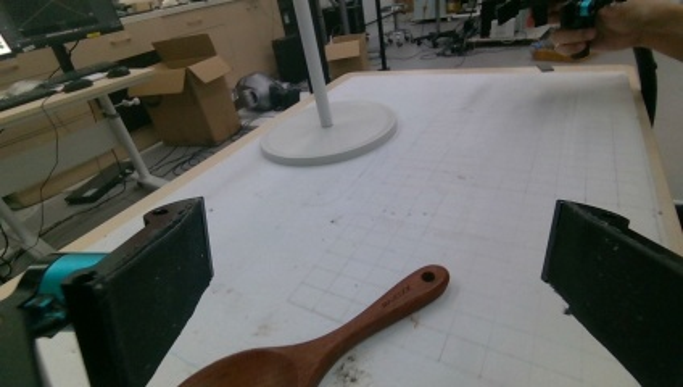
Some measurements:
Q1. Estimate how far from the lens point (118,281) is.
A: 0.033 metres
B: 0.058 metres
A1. B

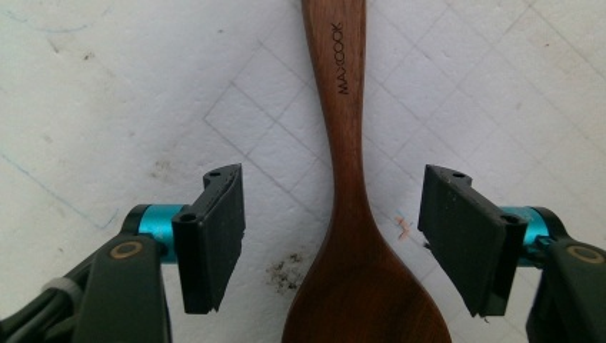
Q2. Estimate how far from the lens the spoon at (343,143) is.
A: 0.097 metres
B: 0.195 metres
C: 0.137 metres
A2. A

